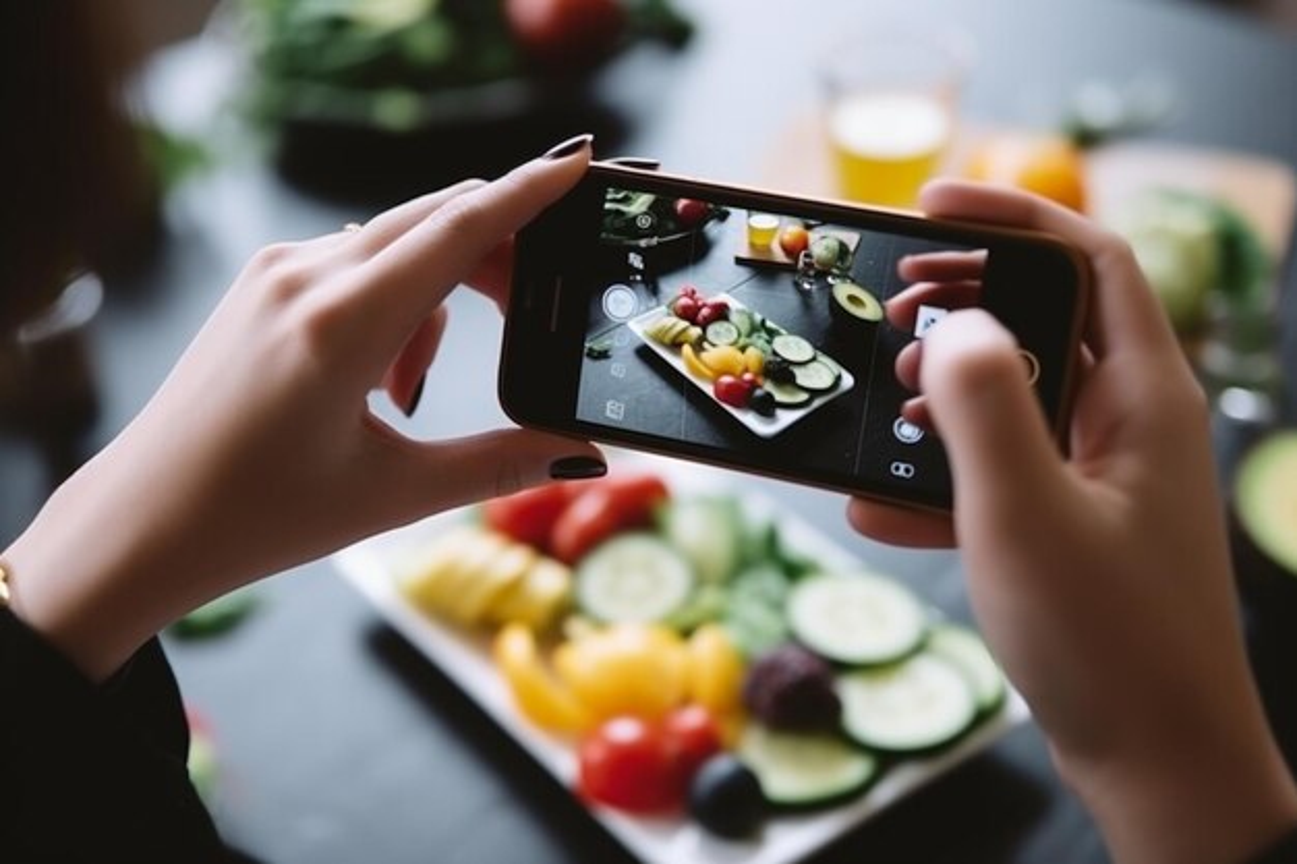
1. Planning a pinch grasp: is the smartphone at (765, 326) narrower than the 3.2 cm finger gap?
No.
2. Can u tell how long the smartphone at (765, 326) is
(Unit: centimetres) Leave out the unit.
15.6
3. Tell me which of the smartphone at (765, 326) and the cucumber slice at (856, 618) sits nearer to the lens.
smartphone
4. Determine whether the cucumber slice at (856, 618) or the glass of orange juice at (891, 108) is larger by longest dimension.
glass of orange juice
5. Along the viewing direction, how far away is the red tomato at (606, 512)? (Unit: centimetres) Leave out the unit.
81.7
